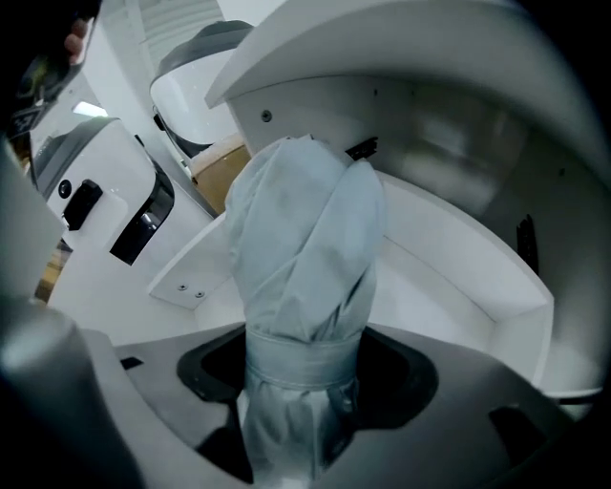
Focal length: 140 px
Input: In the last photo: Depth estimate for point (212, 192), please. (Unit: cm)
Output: Looks like 22 centimetres.
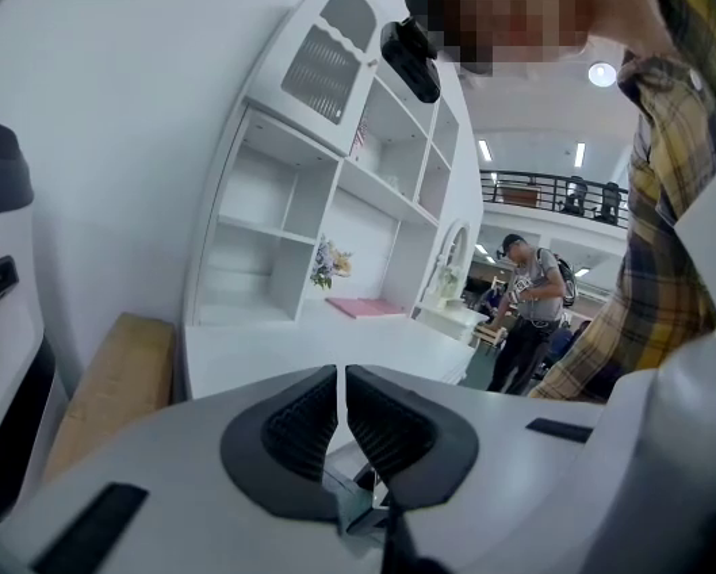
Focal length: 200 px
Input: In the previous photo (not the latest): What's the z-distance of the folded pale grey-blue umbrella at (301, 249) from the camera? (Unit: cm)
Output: Looks like 6 centimetres.
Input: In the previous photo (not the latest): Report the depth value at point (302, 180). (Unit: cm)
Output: It's 6 centimetres away.
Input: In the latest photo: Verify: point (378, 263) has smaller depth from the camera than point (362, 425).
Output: Nope.
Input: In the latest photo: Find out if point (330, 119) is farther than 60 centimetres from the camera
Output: Nope.
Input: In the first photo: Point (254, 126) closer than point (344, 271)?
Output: Nope.
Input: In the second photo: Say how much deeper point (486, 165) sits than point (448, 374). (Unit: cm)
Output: Depth difference is 404 centimetres.
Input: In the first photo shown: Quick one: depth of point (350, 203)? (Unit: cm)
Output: Maybe 6 centimetres.
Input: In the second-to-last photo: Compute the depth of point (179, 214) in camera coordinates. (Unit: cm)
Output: Roughly 37 centimetres.
